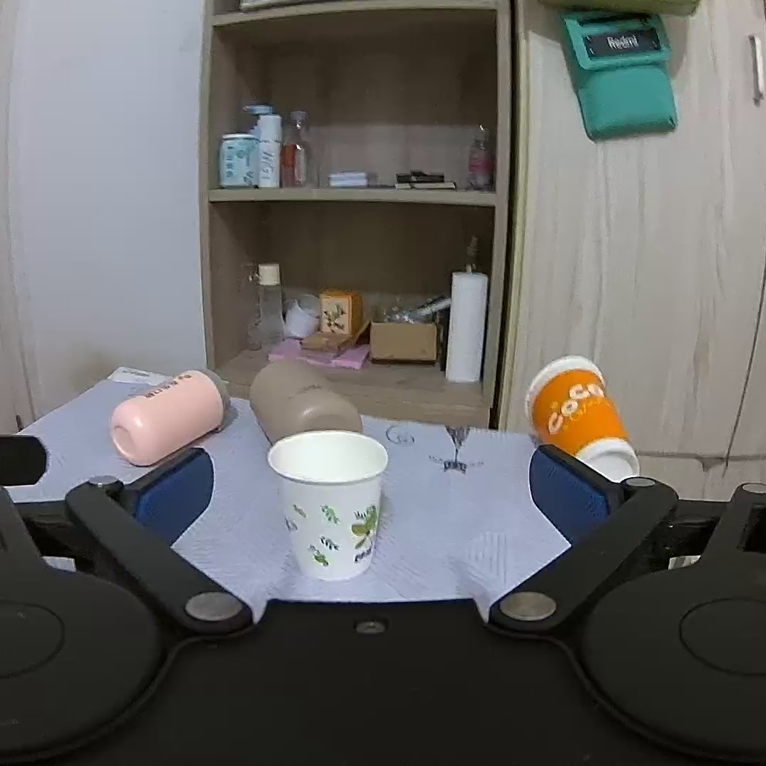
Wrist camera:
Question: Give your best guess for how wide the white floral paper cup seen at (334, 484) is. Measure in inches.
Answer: around 2.3 in

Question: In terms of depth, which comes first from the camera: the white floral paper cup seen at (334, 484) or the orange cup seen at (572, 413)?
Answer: the white floral paper cup

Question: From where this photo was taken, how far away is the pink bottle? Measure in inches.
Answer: around 16.4 in

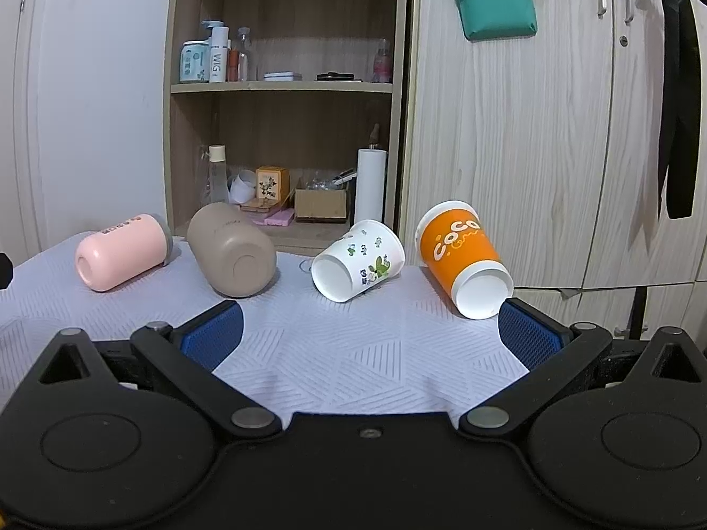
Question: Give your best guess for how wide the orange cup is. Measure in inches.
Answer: around 2.6 in

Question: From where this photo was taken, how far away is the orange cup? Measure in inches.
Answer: around 15.6 in

